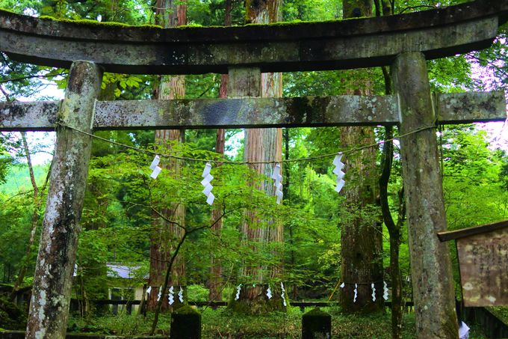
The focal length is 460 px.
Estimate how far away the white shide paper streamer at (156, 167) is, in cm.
568.8
